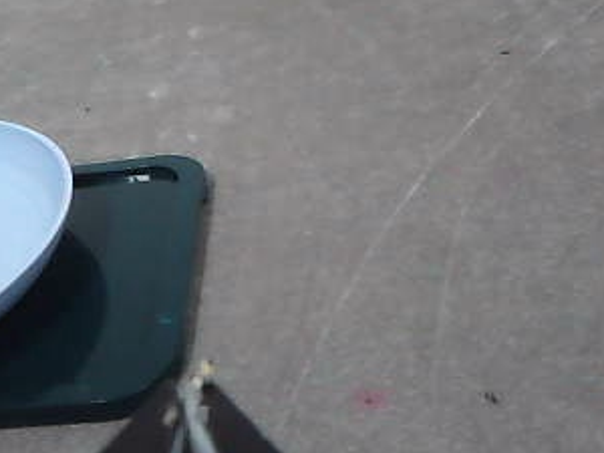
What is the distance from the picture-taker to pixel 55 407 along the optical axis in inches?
11.74

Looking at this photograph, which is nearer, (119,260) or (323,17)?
(119,260)

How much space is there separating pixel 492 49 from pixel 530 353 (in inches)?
9.29

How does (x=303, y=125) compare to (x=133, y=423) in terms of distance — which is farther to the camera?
(x=303, y=125)

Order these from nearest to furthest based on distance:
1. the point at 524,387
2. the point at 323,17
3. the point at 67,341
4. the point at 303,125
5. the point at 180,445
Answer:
the point at 180,445, the point at 524,387, the point at 67,341, the point at 303,125, the point at 323,17

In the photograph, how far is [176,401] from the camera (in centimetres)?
11.9

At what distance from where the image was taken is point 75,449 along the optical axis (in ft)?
0.95

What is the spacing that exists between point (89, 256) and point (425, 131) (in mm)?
168

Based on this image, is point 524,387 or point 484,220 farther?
point 484,220

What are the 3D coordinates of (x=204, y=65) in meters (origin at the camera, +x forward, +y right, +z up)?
(0.528, -0.057, 0.094)

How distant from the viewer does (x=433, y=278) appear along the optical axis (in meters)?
0.34

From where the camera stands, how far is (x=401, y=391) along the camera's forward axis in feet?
0.98

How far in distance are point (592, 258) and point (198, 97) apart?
23.6cm

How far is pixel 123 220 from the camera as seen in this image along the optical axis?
392 mm

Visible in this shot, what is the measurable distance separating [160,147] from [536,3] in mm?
239

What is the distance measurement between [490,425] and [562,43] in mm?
272

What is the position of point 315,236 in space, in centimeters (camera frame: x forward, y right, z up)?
(37.4, 0.5, -0.4)

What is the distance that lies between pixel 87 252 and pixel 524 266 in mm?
173

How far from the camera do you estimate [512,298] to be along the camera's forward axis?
0.33 metres

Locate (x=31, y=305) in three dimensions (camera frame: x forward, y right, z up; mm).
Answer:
(347, -106, -31)

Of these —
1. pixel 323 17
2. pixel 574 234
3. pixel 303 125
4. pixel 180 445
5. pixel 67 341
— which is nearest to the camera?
pixel 180 445

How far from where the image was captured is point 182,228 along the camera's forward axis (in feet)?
1.24

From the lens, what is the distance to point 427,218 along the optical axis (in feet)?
1.24
